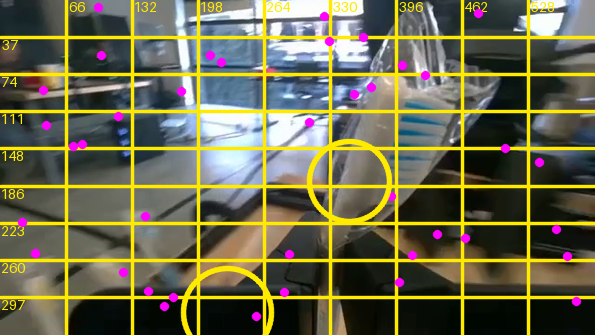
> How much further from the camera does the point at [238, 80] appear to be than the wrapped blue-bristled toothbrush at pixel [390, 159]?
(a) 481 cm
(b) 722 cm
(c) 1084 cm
a
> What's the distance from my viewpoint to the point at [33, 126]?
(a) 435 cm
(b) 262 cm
b
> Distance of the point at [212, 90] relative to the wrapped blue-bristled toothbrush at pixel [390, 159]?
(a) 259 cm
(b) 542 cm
b
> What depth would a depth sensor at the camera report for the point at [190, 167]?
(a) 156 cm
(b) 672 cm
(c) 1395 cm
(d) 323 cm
d
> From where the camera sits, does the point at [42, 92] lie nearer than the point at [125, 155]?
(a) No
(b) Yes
b
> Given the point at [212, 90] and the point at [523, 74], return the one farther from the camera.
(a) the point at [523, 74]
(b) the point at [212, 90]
b
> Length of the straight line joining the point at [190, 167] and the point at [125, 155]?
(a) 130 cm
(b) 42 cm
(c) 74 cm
c
